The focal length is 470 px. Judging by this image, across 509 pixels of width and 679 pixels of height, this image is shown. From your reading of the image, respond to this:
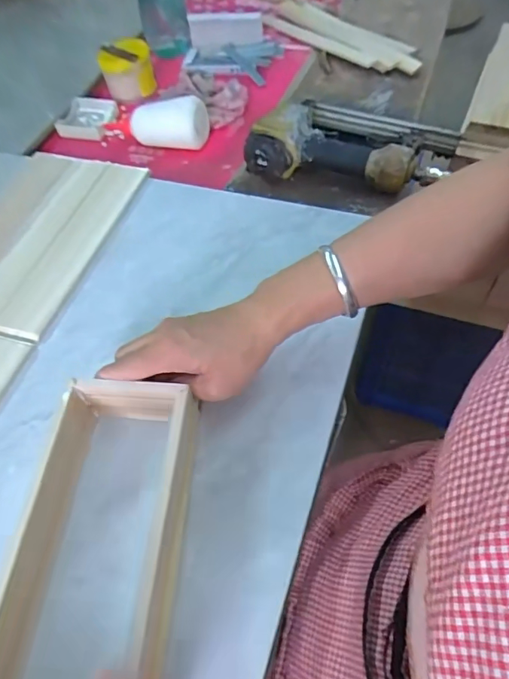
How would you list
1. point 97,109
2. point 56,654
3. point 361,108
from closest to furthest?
point 56,654 < point 361,108 < point 97,109

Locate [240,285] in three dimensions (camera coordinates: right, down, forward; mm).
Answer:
(-15, -58, 501)

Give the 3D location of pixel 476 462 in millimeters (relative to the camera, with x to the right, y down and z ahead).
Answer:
(85, 47, 180)

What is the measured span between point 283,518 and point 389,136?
482 millimetres

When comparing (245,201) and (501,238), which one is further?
(245,201)

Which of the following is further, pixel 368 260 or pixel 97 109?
pixel 97 109

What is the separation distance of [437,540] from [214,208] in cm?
46.1

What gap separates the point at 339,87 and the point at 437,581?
28.60 inches

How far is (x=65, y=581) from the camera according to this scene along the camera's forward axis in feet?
1.143

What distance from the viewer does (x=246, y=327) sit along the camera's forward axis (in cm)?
35.9

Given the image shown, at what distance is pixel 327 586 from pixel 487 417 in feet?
0.821

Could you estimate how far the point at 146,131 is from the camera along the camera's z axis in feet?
2.087

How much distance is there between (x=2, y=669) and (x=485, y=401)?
346 mm

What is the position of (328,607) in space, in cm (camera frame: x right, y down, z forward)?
(5.6, 20.4, 35.7)

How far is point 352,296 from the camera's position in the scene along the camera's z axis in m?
0.367

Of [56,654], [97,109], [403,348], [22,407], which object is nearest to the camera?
[56,654]

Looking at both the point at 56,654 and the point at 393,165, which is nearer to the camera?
the point at 56,654

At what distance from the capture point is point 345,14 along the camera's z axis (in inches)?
33.55

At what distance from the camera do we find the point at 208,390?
1.194 ft

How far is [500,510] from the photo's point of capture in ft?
0.503

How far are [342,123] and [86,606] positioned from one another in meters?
0.609

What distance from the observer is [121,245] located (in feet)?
1.783

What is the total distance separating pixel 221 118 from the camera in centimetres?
68.2
